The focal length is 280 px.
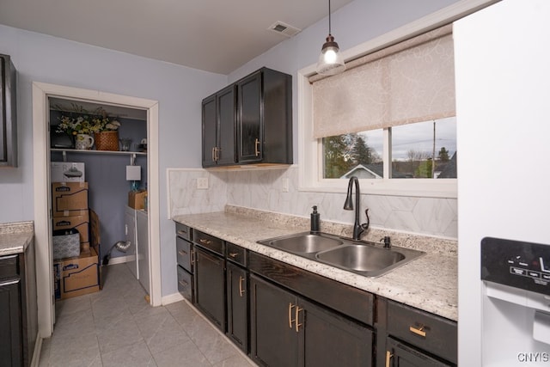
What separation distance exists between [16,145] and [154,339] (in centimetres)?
178

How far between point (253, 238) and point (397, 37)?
1492 millimetres

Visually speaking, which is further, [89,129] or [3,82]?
[89,129]

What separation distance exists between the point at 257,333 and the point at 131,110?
3.21 m

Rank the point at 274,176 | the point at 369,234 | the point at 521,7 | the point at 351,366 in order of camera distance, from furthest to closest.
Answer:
the point at 274,176
the point at 369,234
the point at 351,366
the point at 521,7

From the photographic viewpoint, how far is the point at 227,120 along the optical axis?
2.54 metres

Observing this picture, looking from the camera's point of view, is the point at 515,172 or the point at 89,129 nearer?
the point at 515,172

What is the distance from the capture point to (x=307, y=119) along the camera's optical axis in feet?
7.34

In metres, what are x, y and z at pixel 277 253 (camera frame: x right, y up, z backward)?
(0.01, -0.38, -1.51)

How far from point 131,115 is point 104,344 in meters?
2.98

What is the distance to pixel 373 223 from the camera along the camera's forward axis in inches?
69.9

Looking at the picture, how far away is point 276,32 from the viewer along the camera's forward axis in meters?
2.23

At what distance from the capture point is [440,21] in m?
1.43

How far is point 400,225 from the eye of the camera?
1632 millimetres

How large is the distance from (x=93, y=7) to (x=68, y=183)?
7.47 ft

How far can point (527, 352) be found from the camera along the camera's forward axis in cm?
71

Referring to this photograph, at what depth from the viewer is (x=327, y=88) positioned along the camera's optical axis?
211 cm

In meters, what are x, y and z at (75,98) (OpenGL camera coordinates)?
(-1.69, 0.72, -2.37)

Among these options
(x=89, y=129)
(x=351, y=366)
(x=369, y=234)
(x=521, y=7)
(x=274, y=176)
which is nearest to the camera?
(x=521, y=7)

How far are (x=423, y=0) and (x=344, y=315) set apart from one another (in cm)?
165

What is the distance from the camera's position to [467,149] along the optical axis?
72cm

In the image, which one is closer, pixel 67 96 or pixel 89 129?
pixel 67 96

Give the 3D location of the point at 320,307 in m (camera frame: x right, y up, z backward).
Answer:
(0.21, -0.58, -1.31)
